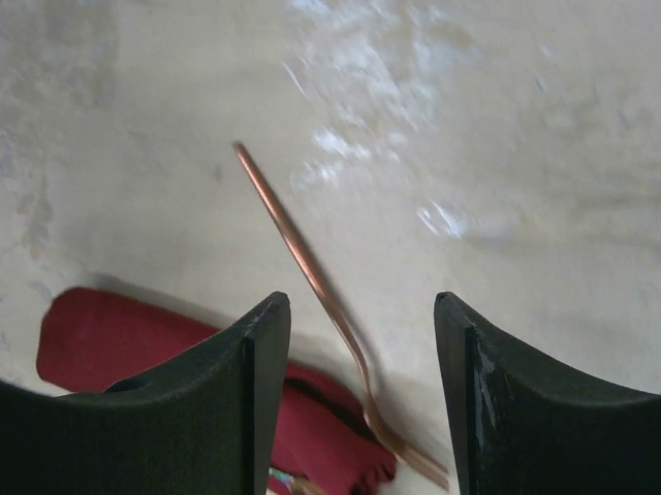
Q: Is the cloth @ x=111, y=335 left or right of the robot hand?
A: left
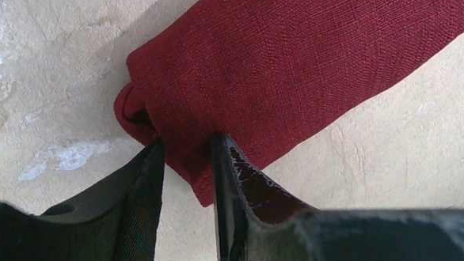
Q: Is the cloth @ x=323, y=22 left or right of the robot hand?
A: right
